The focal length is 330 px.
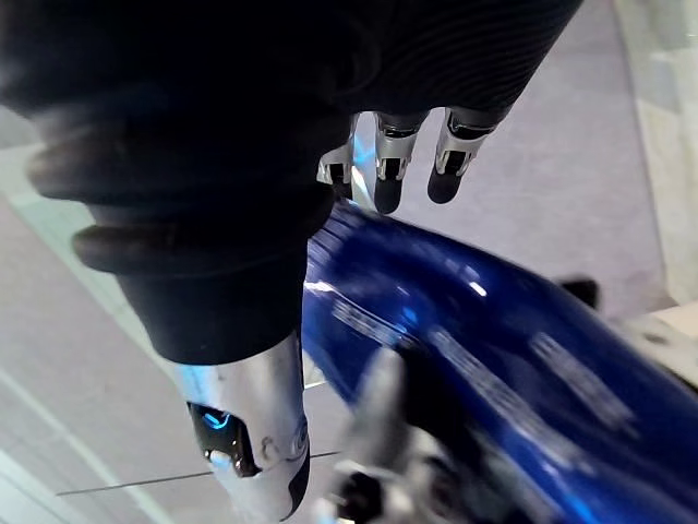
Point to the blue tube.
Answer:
(470, 326)

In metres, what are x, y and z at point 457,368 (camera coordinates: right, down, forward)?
(0.034, 0.028, 0.098)

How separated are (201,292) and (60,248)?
2.455ft

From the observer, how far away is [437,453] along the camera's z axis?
0.302 ft

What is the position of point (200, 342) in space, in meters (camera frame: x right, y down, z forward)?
(-0.027, 0.013, 0.064)

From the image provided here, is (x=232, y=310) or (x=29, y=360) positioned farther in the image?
(x=29, y=360)

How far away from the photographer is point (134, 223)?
0.051 metres

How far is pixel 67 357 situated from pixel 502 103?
95.8 centimetres

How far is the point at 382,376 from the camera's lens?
0.341ft

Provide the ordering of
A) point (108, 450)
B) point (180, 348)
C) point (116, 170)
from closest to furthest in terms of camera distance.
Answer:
point (116, 170) < point (180, 348) < point (108, 450)

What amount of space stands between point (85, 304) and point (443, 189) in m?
0.764

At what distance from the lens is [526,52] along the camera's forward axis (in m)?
0.062

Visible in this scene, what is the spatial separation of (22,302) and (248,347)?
2.908 feet

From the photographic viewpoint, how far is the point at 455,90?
65mm

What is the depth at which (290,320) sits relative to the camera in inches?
2.84

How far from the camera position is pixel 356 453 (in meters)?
0.093

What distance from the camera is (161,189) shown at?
47 mm

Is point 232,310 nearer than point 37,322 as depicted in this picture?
Yes
